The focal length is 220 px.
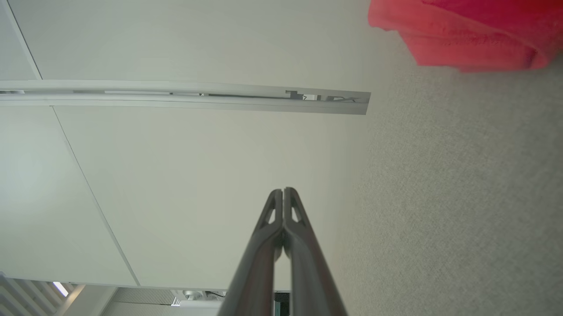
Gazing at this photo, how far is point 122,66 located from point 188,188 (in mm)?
444

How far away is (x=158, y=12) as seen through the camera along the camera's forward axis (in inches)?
21.84

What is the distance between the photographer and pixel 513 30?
95 mm

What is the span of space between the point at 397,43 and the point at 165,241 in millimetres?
1107

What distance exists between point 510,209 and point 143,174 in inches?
37.32

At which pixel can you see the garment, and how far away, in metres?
(462, 35), 0.118 metres

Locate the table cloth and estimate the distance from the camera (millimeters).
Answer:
(481, 44), 114 millimeters

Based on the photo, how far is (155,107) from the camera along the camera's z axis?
68.0cm

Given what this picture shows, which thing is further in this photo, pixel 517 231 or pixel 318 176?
pixel 318 176

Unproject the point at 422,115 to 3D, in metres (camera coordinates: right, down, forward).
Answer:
(0.140, -0.059, 0.211)

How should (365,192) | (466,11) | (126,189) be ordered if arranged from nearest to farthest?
(466,11) → (365,192) → (126,189)

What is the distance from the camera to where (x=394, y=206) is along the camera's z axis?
9.93 inches

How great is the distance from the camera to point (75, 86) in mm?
640

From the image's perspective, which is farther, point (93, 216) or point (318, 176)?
point (93, 216)

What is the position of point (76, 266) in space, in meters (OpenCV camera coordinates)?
(-1.082, 0.487, 1.117)

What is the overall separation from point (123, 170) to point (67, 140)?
206mm

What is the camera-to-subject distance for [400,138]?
0.248 metres

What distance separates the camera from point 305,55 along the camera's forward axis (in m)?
0.602

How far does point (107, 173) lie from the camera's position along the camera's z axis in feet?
2.668
